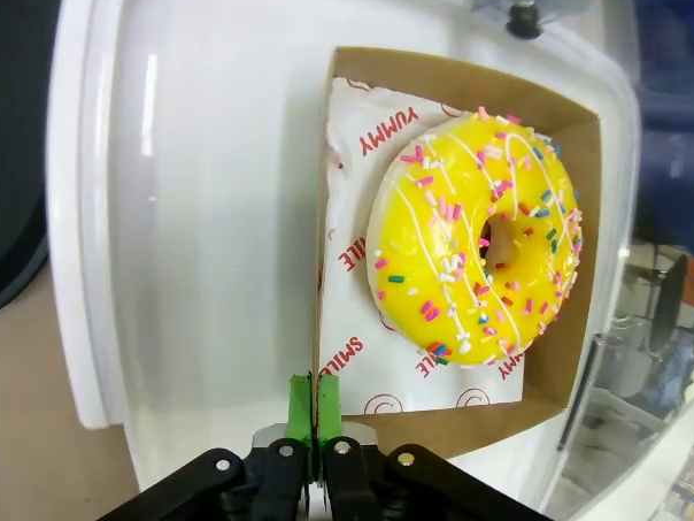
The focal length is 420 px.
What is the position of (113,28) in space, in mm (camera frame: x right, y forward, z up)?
(-71, 98, 71)

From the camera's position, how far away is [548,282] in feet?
0.516

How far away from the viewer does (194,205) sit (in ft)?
0.456

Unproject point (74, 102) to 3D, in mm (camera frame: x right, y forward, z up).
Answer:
(-79, 97, 47)

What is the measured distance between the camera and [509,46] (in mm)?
180

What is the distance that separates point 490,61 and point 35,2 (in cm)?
20.1

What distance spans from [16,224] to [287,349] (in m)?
0.117

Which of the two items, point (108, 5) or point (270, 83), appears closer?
point (108, 5)

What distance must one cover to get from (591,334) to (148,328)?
269 mm

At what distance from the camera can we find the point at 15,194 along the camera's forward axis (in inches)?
4.42

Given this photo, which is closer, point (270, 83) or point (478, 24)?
point (270, 83)

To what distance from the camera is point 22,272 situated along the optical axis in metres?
0.109

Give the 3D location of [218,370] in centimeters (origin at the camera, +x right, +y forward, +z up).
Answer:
(-5.1, 15.7, -4.4)

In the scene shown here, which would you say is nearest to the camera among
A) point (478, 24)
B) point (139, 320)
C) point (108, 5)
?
point (108, 5)

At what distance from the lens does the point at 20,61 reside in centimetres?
10.2

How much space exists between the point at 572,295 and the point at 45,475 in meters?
0.266

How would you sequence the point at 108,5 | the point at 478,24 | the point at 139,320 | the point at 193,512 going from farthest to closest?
1. the point at 478,24
2. the point at 139,320
3. the point at 108,5
4. the point at 193,512

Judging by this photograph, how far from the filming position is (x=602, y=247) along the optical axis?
24.4 cm

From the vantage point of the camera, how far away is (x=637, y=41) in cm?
23.6

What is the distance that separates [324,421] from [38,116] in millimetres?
139

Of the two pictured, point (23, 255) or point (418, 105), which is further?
point (418, 105)

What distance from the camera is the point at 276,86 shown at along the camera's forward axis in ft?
0.463

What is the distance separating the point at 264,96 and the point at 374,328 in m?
0.099
